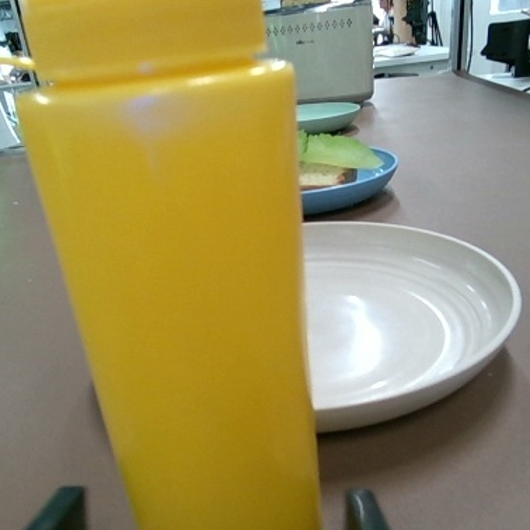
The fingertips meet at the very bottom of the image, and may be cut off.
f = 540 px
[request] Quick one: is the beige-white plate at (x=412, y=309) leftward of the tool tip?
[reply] No.
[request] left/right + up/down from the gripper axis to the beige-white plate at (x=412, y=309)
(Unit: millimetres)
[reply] 91mm to the right; 47mm up.
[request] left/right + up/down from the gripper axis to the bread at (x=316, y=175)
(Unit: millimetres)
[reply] 67mm to the right; 141mm up.
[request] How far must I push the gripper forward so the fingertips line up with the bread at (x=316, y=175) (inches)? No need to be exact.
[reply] 13in.
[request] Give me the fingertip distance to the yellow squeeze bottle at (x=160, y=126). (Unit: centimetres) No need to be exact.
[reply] 12cm.
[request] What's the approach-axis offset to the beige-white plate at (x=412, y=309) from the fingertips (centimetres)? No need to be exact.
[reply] 12cm.
